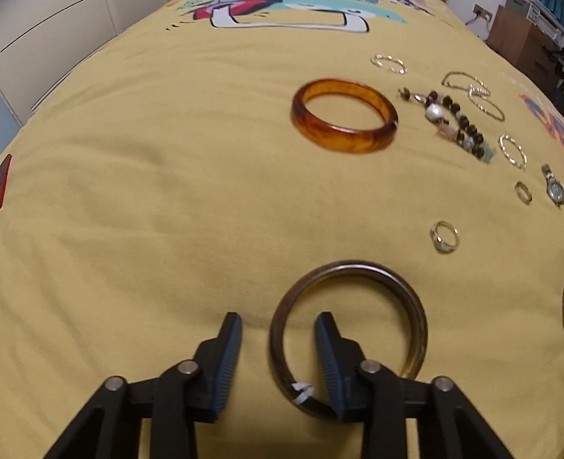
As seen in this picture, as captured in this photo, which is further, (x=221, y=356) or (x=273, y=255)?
(x=273, y=255)

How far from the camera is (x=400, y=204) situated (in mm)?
130

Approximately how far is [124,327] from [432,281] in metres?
0.16

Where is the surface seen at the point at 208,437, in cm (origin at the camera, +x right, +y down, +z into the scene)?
(-3.3, 9.2, 8.1)

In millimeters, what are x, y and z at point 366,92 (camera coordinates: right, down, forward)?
(66, -109, 171)

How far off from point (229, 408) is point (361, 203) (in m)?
0.12

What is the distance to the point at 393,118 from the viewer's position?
0.15m

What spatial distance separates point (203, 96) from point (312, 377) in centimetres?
20.7

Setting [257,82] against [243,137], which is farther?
[257,82]

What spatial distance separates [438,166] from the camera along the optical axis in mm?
143

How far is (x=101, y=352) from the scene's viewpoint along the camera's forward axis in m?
0.09

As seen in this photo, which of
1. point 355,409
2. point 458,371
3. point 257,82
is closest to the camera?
point 355,409

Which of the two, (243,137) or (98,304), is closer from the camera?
(98,304)

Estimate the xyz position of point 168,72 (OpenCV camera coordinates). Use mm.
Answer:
(-120, -172, 214)

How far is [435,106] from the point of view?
16.6 cm

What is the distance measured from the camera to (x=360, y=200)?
0.431 ft

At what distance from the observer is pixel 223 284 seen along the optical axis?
0.11 meters

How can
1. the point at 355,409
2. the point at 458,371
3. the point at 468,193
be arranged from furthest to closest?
1. the point at 468,193
2. the point at 458,371
3. the point at 355,409

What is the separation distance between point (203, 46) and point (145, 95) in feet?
0.37

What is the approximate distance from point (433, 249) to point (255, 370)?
108 millimetres

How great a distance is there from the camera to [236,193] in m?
0.13

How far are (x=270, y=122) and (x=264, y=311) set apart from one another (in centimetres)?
12.0

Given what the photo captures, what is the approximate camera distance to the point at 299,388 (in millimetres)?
90
